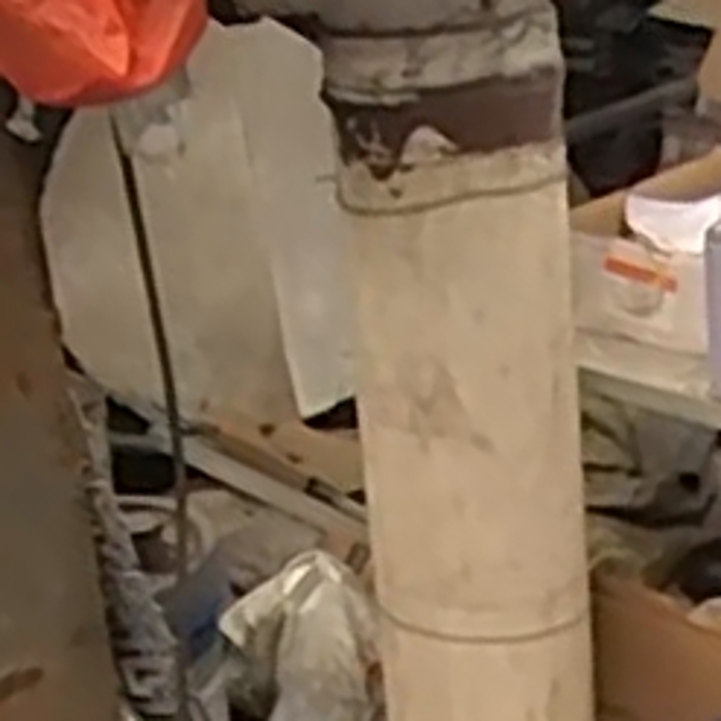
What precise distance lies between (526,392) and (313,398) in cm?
114.1

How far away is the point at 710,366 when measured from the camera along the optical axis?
1.556 m

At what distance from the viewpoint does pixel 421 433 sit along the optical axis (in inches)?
58.67

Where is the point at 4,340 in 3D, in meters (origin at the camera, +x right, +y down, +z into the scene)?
(-0.299, -0.017, 1.457)

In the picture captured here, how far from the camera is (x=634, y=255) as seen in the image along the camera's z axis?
5.566ft

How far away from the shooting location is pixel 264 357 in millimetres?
2623

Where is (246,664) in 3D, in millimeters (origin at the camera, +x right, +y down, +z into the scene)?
(-127, 338, 1932)

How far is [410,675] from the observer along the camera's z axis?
1578 mm

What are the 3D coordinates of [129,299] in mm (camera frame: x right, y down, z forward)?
(-343, -91, 2576)

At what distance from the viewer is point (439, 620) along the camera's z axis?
1.554 metres

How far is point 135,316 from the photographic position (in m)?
2.584

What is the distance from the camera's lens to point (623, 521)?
7.406ft

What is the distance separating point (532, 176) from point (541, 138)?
1.26 inches

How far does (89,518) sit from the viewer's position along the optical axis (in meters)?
1.602
